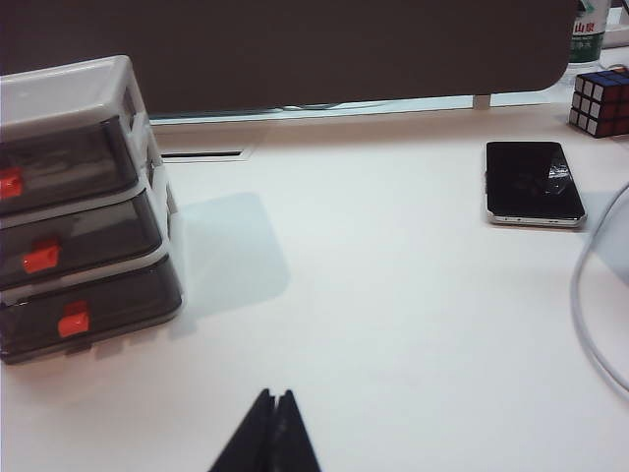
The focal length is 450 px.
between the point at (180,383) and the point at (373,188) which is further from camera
the point at (373,188)
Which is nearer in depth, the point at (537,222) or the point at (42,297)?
the point at (42,297)
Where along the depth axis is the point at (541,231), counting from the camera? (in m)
0.365 m
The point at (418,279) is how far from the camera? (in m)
0.333 m
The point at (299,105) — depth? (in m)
0.662 m
